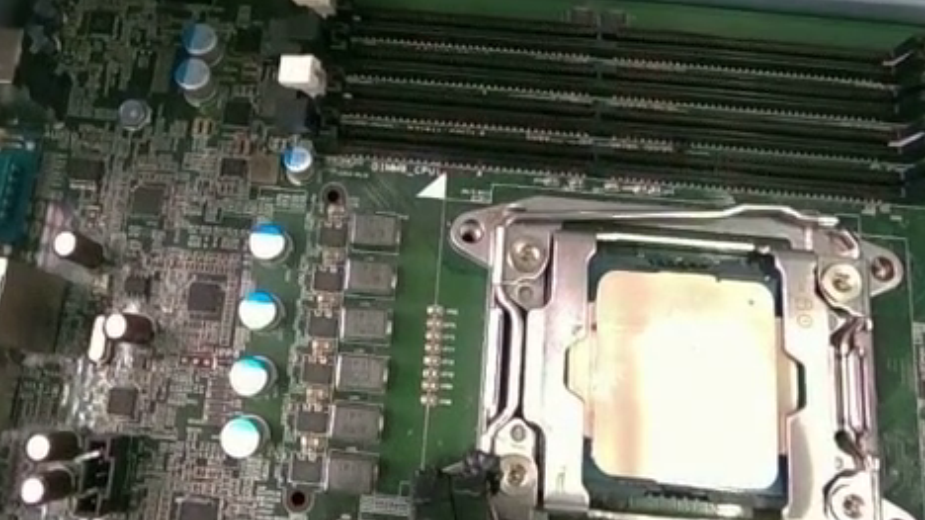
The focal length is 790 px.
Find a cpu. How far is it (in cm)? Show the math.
Pixel: (676, 382)
Opposite edges: (672, 271), (672, 485)
Apparent span = 485 - 271 = 214 px
Real span ~ 4.4 cm
Depth = focal length * real span / apparent span = 790 * 4.4 / 214 = 16.2 cm
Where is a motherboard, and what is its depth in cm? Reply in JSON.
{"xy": [168, 297], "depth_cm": 17.8}
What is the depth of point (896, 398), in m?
0.172
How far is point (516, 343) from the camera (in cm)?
17.0
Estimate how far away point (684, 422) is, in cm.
16.3
